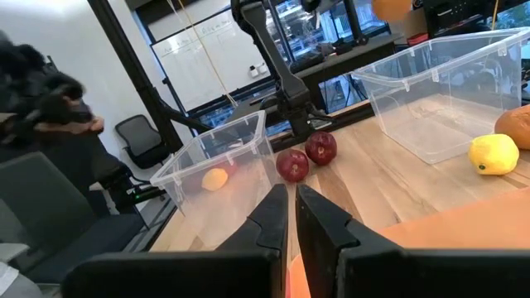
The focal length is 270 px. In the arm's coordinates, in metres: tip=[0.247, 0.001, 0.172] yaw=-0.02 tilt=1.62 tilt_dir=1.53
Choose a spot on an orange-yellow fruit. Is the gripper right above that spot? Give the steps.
Orange-yellow fruit: at (216, 177)
Spot straight below the gripper: below the picture
Error right in the picture ≈ -0.128 m
Error up in the picture ≈ 0.276 m
Picture right, in the arm's axes = (cos(yaw), sin(yaw)) = (cos(-0.02), sin(-0.02)) = (1.000, -0.020)
Picture up, in the arm's axes = (-sin(yaw), cos(yaw)) = (0.020, 1.000)
Move = error right * picture right + error up * picture up = -0.128 * (1.000, -0.020) + 0.276 * (0.020, 1.000) = (-0.122, 0.279) m
New position = tip + move = (0.247, 0.001) + (-0.122, 0.279) = (0.125, 0.280) m
Length of the move = sqrt((-0.122)^2 + 0.279^2) = 0.305 m
Lined up (within 0.02 m)? 0.305 >= 0.02, so no
